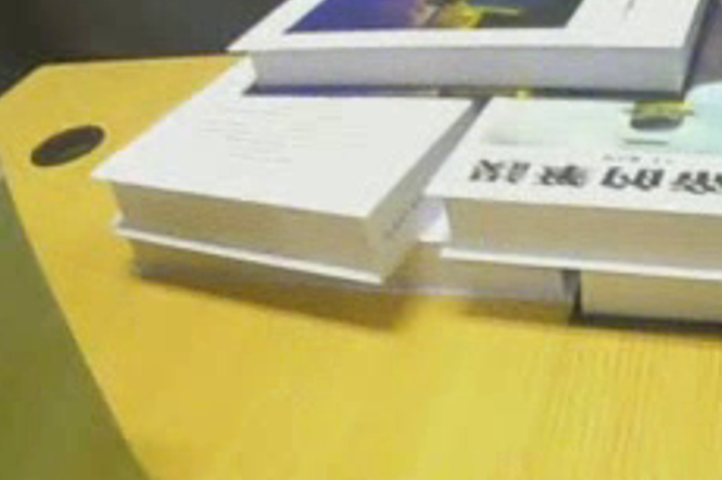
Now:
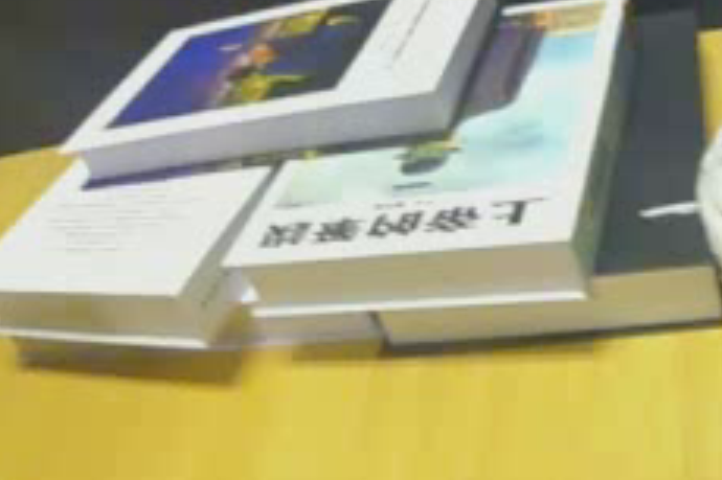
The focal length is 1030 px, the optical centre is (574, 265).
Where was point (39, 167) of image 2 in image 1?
[179, 72]
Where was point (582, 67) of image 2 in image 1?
out of view
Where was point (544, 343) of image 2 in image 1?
out of view
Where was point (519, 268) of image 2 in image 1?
out of view
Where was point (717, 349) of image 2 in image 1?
out of view
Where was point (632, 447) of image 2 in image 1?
out of view
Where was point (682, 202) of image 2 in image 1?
out of view
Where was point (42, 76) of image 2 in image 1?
out of view
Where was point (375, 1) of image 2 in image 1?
out of view
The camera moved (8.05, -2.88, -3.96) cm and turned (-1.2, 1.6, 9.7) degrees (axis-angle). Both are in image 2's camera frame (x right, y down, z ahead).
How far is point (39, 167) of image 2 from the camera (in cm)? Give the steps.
In image 1: (179, 72)
Lens distortion: too large to triangulate
Estimated depth ≈ 75.5 cm
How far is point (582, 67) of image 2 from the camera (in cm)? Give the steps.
In image 1: out of view, so can't triangulate
Estimated depth ≈ 53.2 cm
